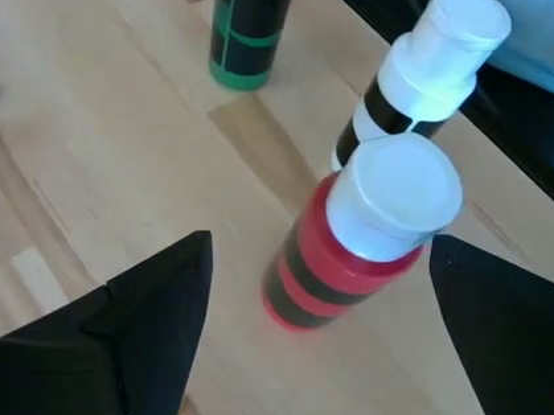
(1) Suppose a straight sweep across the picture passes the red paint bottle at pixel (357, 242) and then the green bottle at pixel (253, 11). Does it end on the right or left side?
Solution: left
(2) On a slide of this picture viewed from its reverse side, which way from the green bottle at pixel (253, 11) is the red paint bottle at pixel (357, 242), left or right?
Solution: left
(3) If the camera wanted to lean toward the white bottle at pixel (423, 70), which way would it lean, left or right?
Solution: right
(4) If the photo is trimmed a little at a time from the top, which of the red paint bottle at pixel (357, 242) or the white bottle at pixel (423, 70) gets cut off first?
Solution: the white bottle
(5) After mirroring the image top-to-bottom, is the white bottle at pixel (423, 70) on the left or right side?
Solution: right
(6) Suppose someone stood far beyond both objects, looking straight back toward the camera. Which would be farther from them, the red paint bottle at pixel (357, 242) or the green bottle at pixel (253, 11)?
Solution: the red paint bottle
